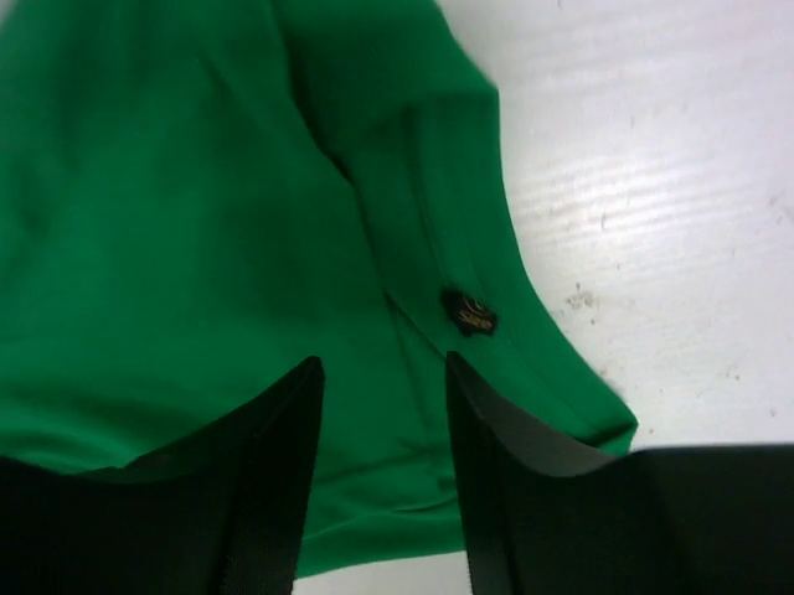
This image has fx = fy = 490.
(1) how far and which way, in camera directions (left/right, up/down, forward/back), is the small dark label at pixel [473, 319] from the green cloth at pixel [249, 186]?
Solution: 6.9 cm right, 4.0 cm down, 1.8 cm forward
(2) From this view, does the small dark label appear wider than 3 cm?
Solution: No
